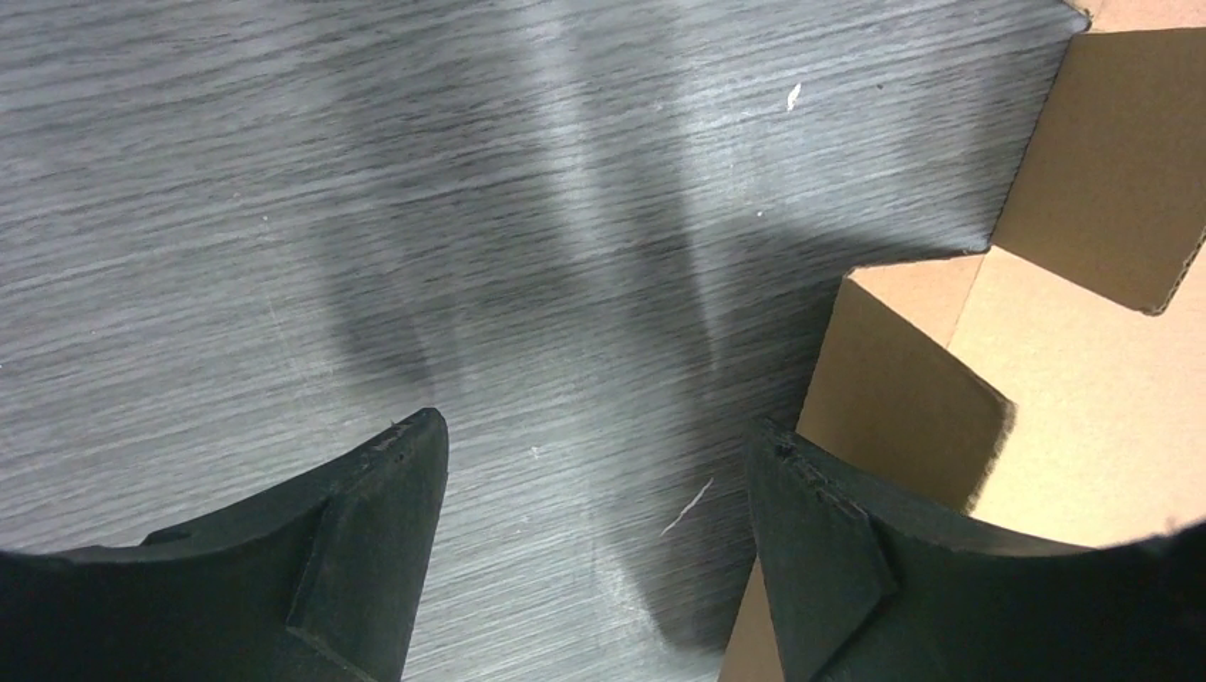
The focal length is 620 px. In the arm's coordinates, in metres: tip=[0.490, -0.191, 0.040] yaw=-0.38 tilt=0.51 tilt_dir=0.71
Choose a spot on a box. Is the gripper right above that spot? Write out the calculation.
Box: pixel (1036, 375)
Where the gripper would land: (576, 384)
Offset right in the image ≈ 0.156 m
Offset up in the image ≈ -0.015 m
Image right, in the arm's axes = (cos(yaw), sin(yaw)) = (cos(-0.38), sin(-0.38)) = (0.929, -0.371)
Image up, in the arm's axes = (-sin(yaw), cos(yaw)) = (0.371, 0.929)
Move = offset right × image right + offset up × image up = 0.156 × (0.929, -0.371) + (-0.015) × (0.371, 0.929) = (0.139, -0.072) m
New position = tip + move = (0.490, -0.191) + (0.139, -0.072) = (0.629, -0.263) m
Distance to move = √(0.139² + (-0.072)²) = 0.157 m
Lined up (within 0.02 m)? 0.157 ≥ 0.02, so no
